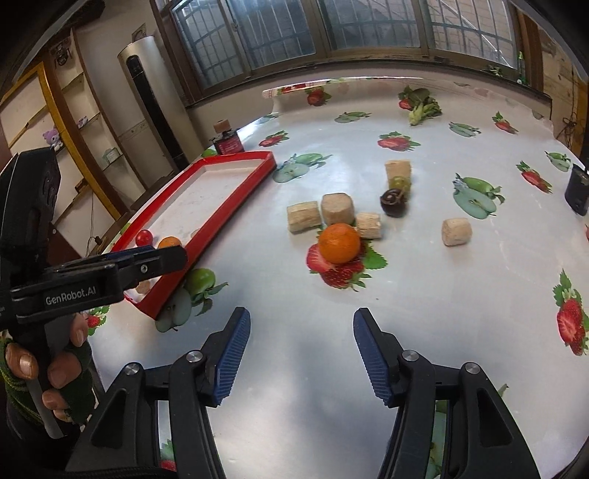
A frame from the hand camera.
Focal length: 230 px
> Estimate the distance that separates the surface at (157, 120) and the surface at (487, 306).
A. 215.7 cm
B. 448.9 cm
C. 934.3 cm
A.
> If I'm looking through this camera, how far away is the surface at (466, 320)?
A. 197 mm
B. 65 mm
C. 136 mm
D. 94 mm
C.
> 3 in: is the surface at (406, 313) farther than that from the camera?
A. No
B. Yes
B.
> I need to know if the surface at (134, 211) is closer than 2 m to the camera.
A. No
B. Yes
B.
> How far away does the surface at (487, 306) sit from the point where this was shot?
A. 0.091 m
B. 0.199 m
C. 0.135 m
C.
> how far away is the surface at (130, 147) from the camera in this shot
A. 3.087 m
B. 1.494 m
B.
